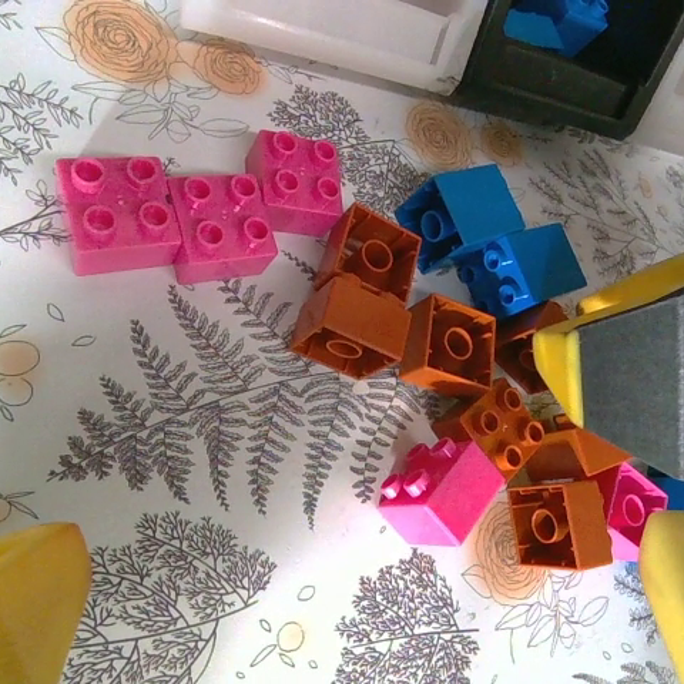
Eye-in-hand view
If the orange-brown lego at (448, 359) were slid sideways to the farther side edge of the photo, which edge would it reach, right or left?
left
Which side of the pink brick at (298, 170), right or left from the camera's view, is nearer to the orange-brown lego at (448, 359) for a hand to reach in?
right
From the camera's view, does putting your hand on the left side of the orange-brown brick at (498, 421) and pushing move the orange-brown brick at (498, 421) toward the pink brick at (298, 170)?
no
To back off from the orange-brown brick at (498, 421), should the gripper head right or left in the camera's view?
left
